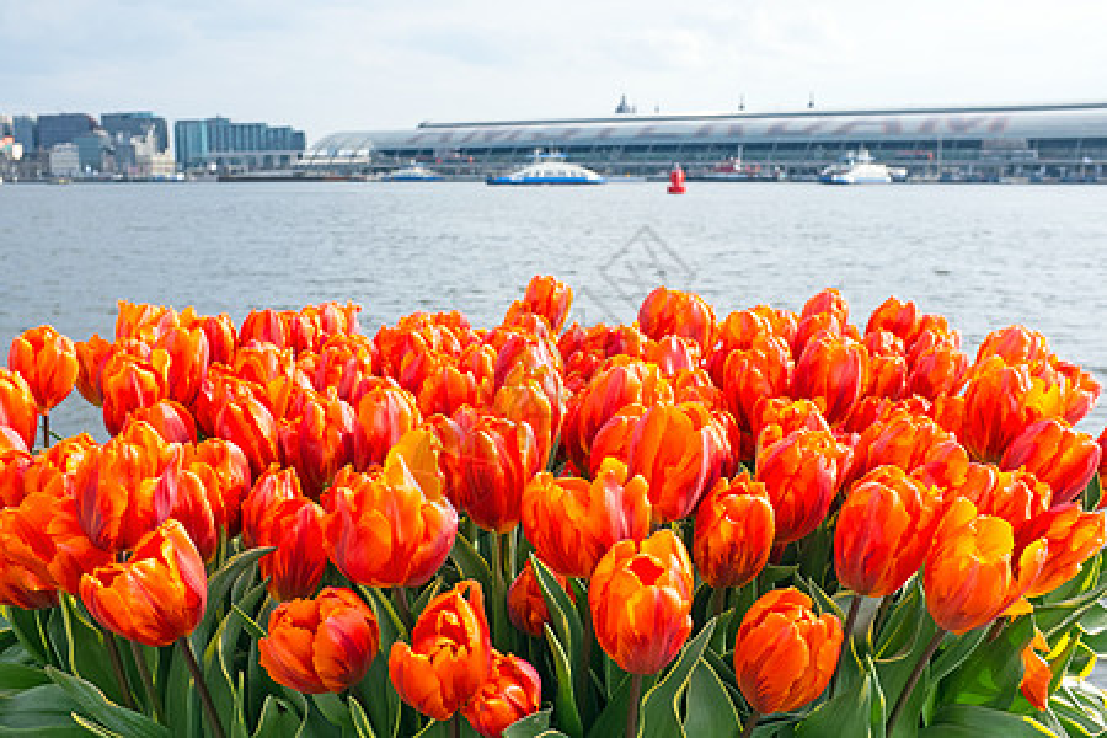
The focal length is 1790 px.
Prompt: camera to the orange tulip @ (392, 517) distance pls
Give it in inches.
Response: 30.4in.

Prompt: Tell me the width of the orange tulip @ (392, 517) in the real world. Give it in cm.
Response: 5.7cm.

